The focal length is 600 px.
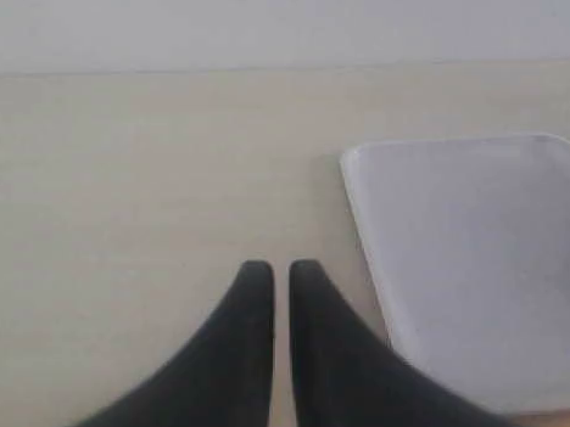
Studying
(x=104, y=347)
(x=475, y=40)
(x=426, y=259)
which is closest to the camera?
(x=104, y=347)

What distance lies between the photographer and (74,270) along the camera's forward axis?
380 mm

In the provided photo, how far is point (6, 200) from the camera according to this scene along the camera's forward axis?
17.36 inches

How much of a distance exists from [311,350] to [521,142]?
44.5 centimetres

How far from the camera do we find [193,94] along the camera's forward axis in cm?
58.1

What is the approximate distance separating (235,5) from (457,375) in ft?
1.373

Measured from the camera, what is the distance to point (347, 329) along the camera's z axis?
89 mm

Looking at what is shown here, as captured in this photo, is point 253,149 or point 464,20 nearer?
point 253,149

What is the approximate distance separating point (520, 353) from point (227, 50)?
1.377 ft

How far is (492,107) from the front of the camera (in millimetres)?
538

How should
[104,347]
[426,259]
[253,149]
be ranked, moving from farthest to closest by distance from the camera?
[253,149] > [426,259] > [104,347]

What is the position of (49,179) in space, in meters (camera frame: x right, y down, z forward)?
(-0.181, -0.026, 0.462)

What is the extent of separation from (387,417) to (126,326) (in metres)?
0.299

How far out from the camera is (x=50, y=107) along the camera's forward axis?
0.563 m

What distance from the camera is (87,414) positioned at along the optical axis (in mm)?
301

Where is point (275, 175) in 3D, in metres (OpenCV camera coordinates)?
(-0.007, -0.029, 0.459)

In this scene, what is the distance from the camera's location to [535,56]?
626mm

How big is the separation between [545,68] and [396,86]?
6.30 inches

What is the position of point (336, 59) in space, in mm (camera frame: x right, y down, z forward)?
(55, -163, 622)

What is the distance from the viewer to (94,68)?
2.038ft

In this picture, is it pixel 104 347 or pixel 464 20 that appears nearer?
pixel 104 347

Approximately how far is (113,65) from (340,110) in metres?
0.250

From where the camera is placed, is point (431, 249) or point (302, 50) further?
point (302, 50)
